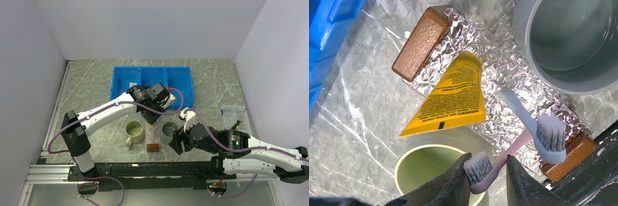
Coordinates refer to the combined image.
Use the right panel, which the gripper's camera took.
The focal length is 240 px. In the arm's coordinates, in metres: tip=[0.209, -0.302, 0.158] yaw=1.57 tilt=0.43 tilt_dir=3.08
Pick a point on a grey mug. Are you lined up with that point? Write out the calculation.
Grey mug: pixel (585, 37)
Where the gripper would land: (488, 159)
Offset right in the picture ≈ 0.095 m
Offset up in the picture ≈ 0.062 m
Picture right, in the arm's axes = (cos(yaw), sin(yaw)) = (cos(1.57), sin(1.57)) = (0.001, 1.000)
Picture up, in the arm's axes = (-sin(yaw), cos(yaw)) = (-1.000, 0.001)
Move = offset right * picture right + offset up * picture up = 0.095 * (0.001, 1.000) + 0.062 * (-1.000, 0.001) = (-0.062, 0.095) m
Target = tip + move = (0.209, -0.302) + (-0.062, 0.095) = (0.147, -0.207) m
Length of the move = sqrt((-0.062)^2 + 0.095^2) = 0.113 m
Lined up (within 0.02 m)? 0.113 >= 0.02, so no
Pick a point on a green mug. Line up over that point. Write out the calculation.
Green mug: pixel (426, 166)
Where the gripper would land: (488, 159)
Offset right in the picture ≈ -0.081 m
Offset up in the picture ≈ -0.087 m
Picture right, in the arm's axes = (cos(yaw), sin(yaw)) = (cos(1.57), sin(1.57)) = (0.001, 1.000)
Picture up, in the arm's axes = (-sin(yaw), cos(yaw)) = (-1.000, 0.001)
Move = offset right * picture right + offset up * picture up = -0.081 * (0.001, 1.000) + (-0.087) * (-1.000, 0.001) = (0.087, -0.081) m
Target = tip + move = (0.209, -0.302) + (0.087, -0.081) = (0.296, -0.383) m
Length of the move = sqrt(0.087^2 + (-0.081)^2) = 0.119 m
Lined up before moving (within 0.02 m)? 0.119 >= 0.02, so no
